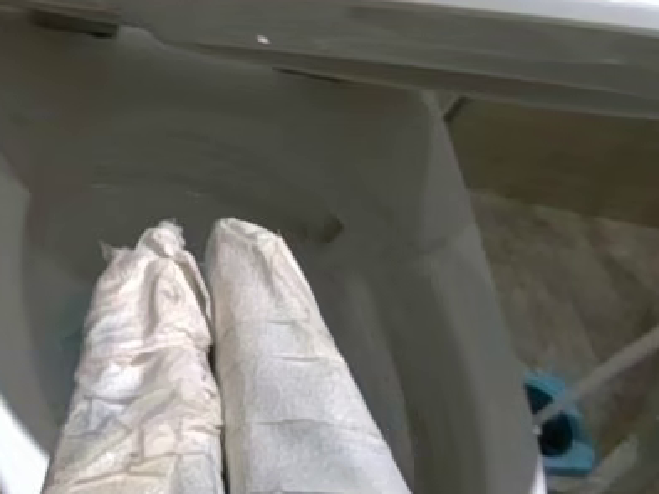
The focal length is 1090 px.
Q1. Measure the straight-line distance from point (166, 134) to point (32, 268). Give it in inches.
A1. 5.5

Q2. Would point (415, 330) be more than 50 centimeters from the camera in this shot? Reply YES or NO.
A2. YES

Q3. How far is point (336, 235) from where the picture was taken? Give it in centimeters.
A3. 72.2

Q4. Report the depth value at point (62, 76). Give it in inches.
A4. 24.6

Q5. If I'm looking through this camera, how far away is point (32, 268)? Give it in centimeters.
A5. 56.0

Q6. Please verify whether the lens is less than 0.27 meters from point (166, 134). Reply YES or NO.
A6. NO

